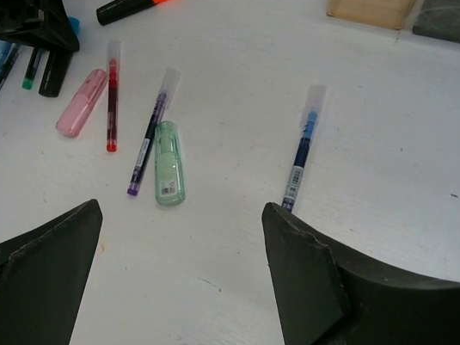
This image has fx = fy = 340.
Operator question: is the purple pen at x=153, y=128 on the right of the gripper? True or false? false
What's the distance from my viewpoint to the pink stick at x=81, y=102, in centimetres? roughly 37.5 centimetres
Is the mint stick at x=168, y=164 beyond where the jaws end up after a 7 centimetres advance along their pointing direction? True or false? true
left shift needed to align gripper with the mint stick at x=168, y=164? True or false? true
From fingertips to the red pen at x=111, y=93, what's the distance, in centimetres? roughly 26.1 centimetres
What's the approach distance from the fingertips to the blue pen at x=300, y=150, in centimetres? roughly 12.2 centimetres
